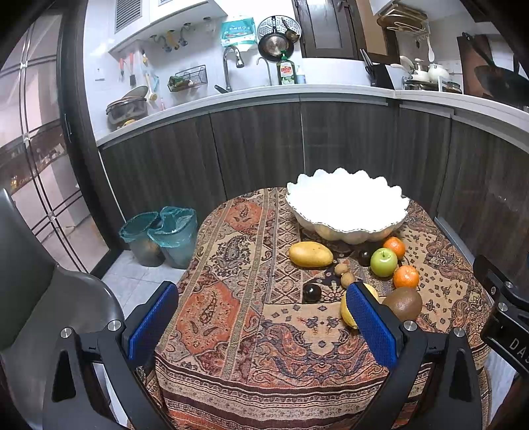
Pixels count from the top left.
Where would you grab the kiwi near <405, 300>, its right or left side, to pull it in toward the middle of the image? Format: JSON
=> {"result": "left"}
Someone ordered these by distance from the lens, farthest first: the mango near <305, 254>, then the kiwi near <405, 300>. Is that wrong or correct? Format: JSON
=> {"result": "correct"}
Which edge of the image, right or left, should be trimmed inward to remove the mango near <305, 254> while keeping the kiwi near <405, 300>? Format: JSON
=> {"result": "left"}
